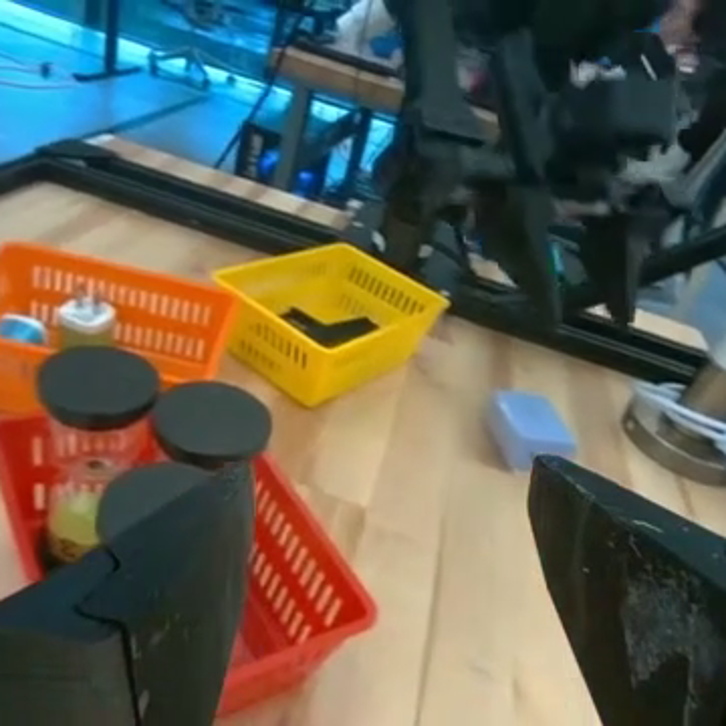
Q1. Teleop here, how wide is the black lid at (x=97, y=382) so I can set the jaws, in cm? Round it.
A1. Roughly 4 centimetres.

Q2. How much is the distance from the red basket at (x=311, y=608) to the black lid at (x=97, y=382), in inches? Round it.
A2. About 5 inches, straight-line.

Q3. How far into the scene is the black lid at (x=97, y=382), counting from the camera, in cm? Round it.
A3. Approximately 25 centimetres.

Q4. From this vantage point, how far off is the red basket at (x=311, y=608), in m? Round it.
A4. I'd say 0.27 metres.

